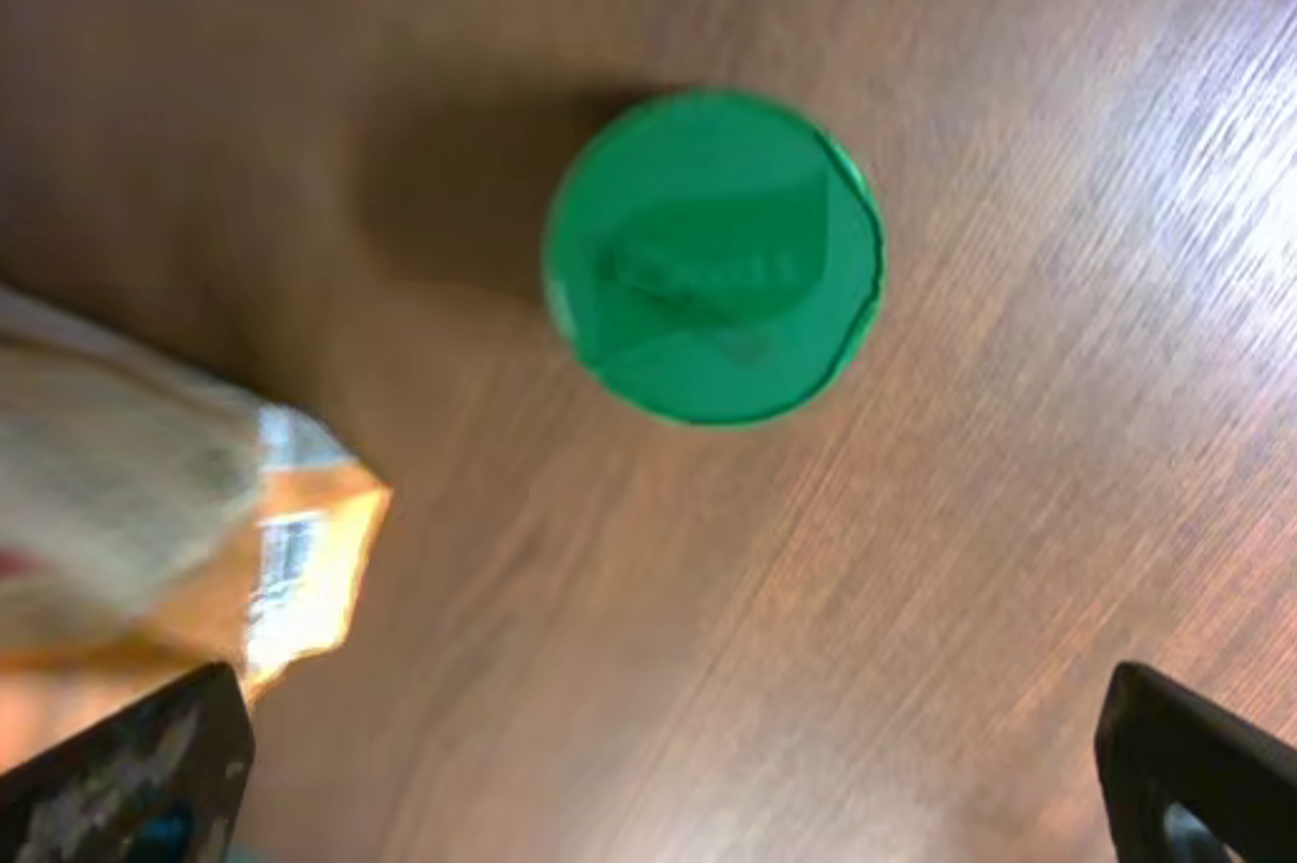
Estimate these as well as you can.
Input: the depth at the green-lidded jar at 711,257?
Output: around 15.7 cm
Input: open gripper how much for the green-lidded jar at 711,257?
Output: around 6.5 cm
